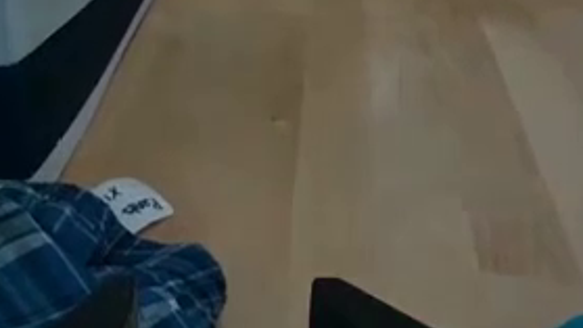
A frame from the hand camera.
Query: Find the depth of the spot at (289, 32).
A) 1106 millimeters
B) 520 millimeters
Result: B) 520 millimeters
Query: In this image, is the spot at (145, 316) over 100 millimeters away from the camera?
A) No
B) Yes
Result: B) Yes
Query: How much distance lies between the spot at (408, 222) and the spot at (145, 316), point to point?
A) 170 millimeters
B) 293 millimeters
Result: A) 170 millimeters
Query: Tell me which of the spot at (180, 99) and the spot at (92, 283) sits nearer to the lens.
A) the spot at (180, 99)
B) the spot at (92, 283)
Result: B) the spot at (92, 283)
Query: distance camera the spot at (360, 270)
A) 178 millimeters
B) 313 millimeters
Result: B) 313 millimeters
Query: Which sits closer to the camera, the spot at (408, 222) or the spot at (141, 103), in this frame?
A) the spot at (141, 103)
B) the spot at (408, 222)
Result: B) the spot at (408, 222)
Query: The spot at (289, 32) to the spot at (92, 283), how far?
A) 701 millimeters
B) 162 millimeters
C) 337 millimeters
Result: C) 337 millimeters
